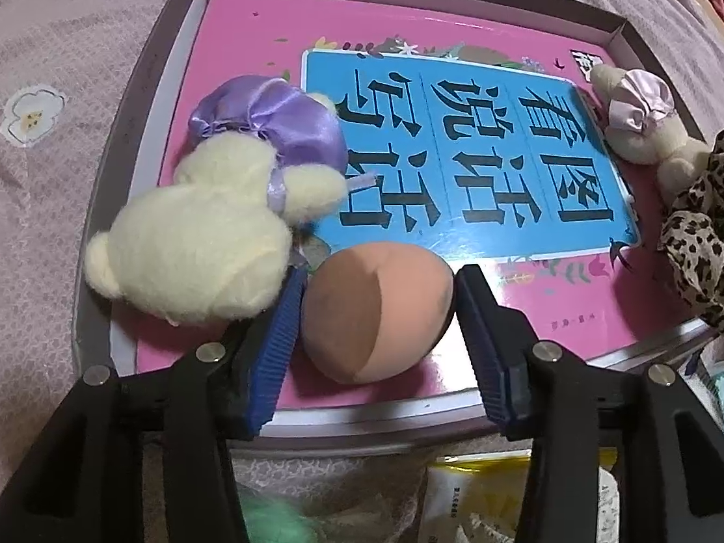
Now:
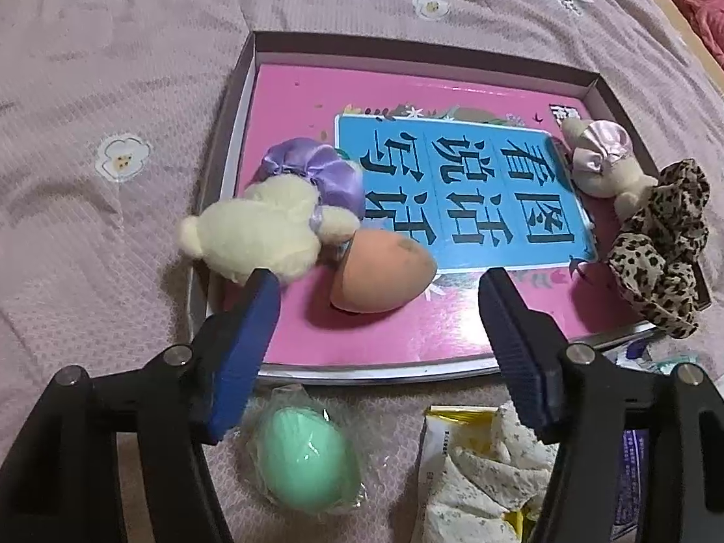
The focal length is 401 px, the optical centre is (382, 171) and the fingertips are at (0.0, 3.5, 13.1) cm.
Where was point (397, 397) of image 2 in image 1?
[393, 448]
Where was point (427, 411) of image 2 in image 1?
[429, 463]
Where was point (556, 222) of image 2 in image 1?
[591, 194]
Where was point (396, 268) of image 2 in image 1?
[386, 274]
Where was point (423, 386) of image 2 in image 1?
[429, 432]
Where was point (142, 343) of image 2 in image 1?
[42, 367]
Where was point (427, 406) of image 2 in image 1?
[430, 457]
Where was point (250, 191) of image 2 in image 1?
[177, 171]
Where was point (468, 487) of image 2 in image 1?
out of view
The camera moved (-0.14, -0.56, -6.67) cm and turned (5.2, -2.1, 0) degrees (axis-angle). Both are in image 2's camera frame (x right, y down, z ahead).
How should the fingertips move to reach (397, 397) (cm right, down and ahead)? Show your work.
In image 1: (393, 448)
Lens distortion: too large to triangulate
Depth ~ 16.1 cm
Right of the camera ~ 0.7 cm
Down from the camera ~ 10.2 cm
Offset = (right, down, depth) - fingertips = (0.7, 10.2, 16.1) - (0.0, 3.5, 13.1) = (0.7, 6.7, 3.0) cm
Between the fingers? no
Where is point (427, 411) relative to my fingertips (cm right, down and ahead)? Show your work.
In image 1: (429, 463)
Lens distortion: too large to triangulate
Depth ~ 16.5 cm
Right of the camera ~ 2.1 cm
Down from the camera ~ 11.4 cm
Offset = (right, down, depth) - fingertips = (2.1, 11.4, 16.5) - (0.0, 3.5, 13.1) = (2.1, 7.9, 3.4) cm
Between the fingers? no
